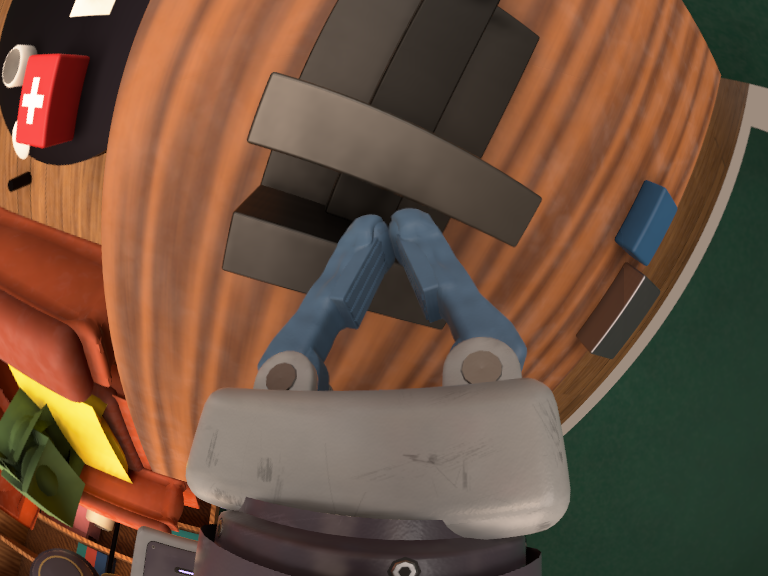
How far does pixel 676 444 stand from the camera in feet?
4.776

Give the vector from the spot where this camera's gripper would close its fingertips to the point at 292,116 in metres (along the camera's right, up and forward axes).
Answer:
(-0.043, 0.053, -0.006)

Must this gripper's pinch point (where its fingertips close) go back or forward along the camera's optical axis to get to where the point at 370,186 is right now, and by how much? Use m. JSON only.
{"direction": "forward", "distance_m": 0.088}

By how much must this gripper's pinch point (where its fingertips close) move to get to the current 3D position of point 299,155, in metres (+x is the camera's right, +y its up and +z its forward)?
(-0.041, 0.037, 0.003)

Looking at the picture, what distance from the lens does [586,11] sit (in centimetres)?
16.9

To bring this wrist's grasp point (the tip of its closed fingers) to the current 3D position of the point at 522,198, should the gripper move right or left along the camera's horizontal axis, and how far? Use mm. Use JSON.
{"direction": "right", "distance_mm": 73}

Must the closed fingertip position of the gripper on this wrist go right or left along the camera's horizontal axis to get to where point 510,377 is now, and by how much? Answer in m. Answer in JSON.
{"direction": "right", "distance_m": 0.024}

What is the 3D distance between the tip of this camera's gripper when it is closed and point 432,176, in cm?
4.2

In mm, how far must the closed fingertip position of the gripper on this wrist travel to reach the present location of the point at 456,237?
182

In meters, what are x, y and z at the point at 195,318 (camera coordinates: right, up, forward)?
(-0.204, -0.033, 0.287)

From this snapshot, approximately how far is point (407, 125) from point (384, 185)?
3.1cm

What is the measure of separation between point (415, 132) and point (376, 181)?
30mm

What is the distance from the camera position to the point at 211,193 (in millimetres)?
226

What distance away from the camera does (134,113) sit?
0.171 m

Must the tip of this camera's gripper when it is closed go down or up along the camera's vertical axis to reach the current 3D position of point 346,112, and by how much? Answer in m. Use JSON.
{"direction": "up", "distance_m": 0.055}

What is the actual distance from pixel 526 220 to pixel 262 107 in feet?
0.489

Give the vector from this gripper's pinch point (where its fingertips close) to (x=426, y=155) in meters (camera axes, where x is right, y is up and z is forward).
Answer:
(0.016, 0.040, 0.012)

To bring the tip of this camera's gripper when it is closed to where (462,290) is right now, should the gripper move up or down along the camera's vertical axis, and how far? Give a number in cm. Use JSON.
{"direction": "down", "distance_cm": 2.3}

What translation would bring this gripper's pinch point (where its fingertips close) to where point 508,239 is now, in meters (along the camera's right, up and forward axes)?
(0.068, 0.006, 0.043)

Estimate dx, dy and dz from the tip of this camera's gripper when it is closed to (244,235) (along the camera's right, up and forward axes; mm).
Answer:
(-84, 8, 41)
